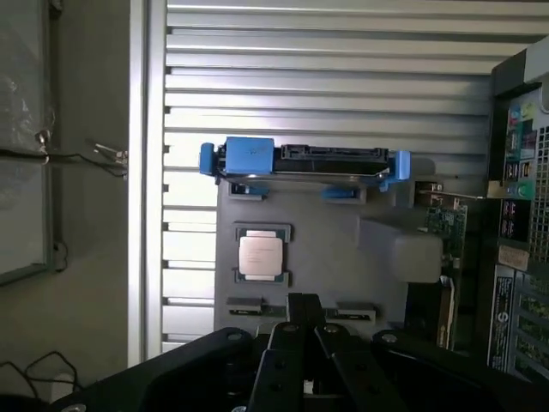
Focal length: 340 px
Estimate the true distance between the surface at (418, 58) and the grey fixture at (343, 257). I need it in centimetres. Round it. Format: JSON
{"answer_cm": 21}
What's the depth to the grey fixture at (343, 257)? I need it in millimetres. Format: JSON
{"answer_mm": 340}
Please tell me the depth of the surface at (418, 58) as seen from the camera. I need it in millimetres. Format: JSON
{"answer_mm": 335}
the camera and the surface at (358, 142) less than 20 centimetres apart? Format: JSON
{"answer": false}
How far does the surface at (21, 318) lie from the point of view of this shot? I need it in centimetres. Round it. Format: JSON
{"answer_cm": 122}
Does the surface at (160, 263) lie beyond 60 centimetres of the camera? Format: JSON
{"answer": false}
